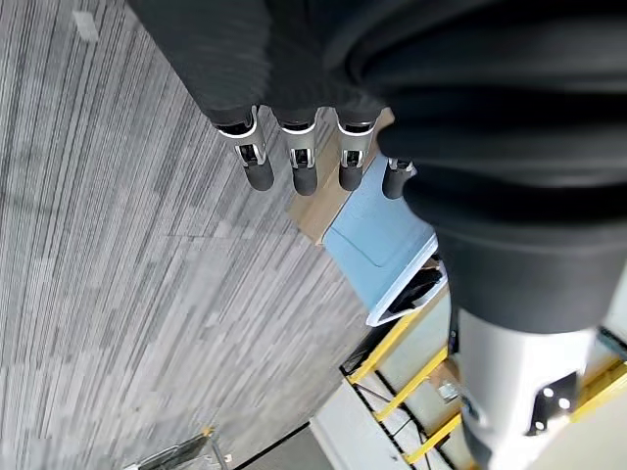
farthest of pixel (343, 351) and pixel (8, 373) - Pixel (343, 351).
farthest of pixel (480, 318) and pixel (199, 369) - Pixel (199, 369).
farthest of pixel (543, 50) and pixel (102, 313) - Pixel (102, 313).
